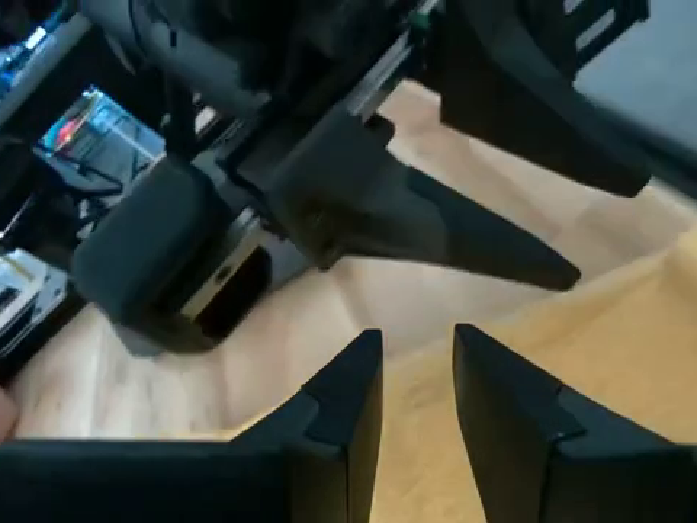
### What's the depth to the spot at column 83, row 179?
48.8 centimeters

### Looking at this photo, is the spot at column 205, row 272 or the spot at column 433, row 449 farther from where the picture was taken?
the spot at column 433, row 449

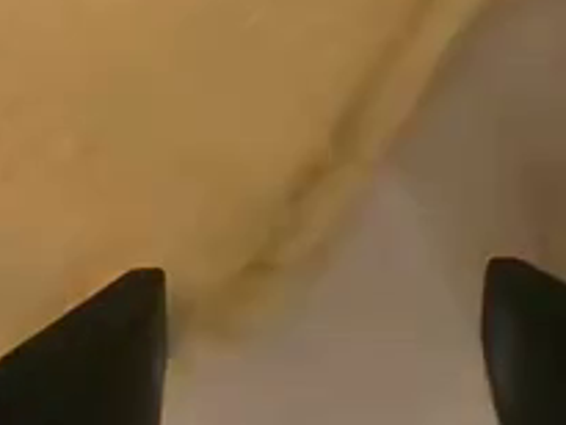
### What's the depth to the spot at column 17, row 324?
12.9 centimeters

